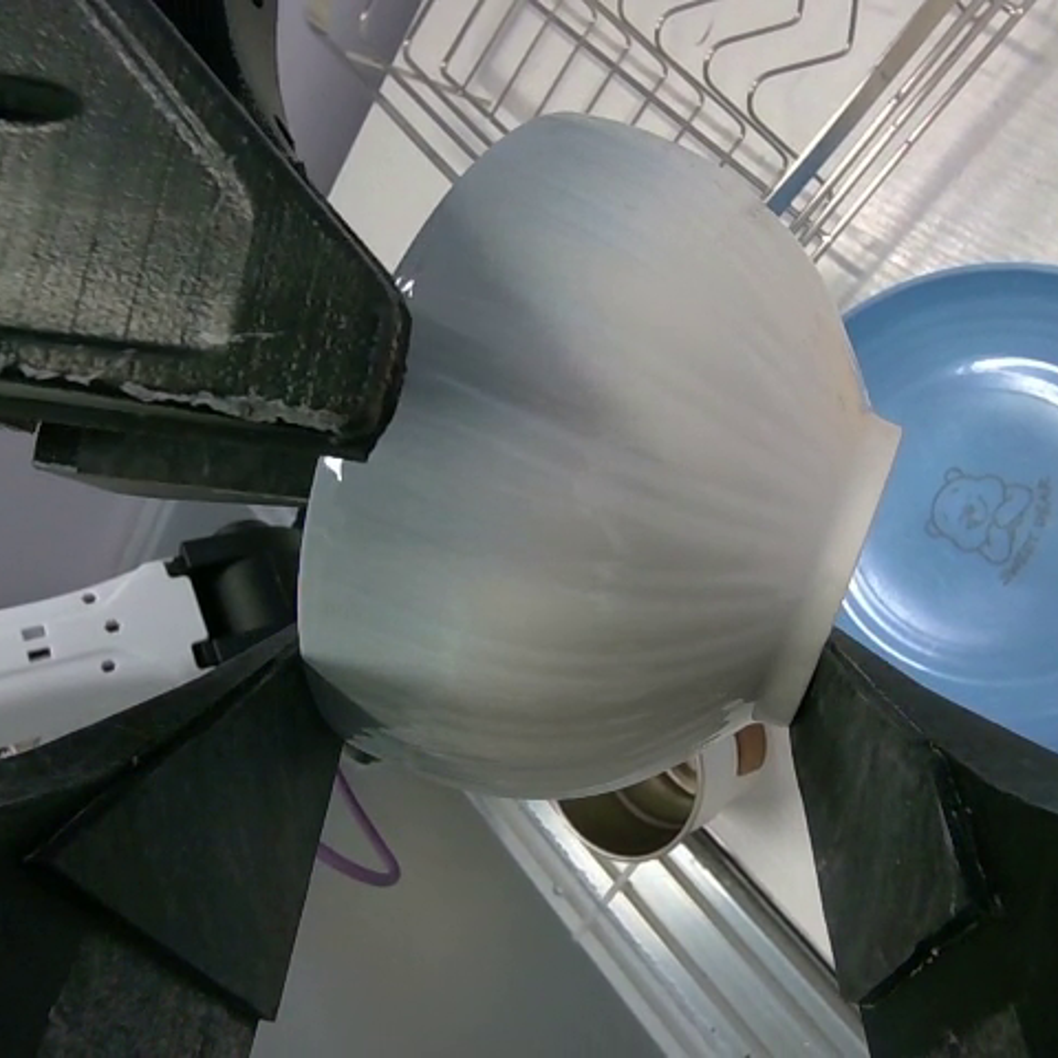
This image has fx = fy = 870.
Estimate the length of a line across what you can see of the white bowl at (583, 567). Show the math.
Real span ≈ 9.0 cm
Edges: (476, 787), (728, 173)
Span in pixels = sqrt((728 - 476)^2 + (787 - 173)^2) = 664 px
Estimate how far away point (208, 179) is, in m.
0.069
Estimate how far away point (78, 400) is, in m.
0.070
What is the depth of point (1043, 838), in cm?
6.2
